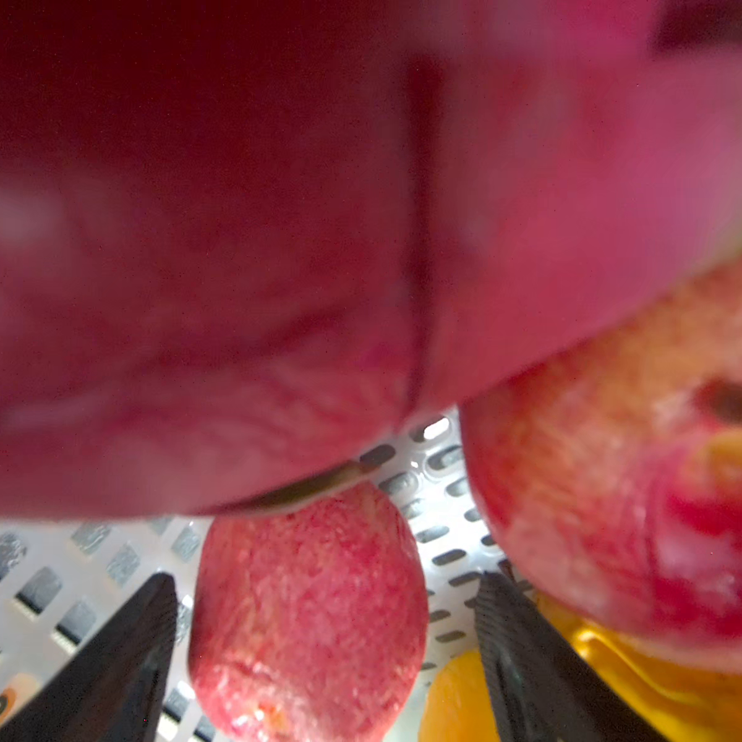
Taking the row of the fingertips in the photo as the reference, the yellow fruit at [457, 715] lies below it.
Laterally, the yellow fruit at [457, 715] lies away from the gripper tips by 4 centimetres to the right.
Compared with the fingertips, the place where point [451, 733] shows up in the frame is lower.
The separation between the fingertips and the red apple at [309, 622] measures 2 centimetres.
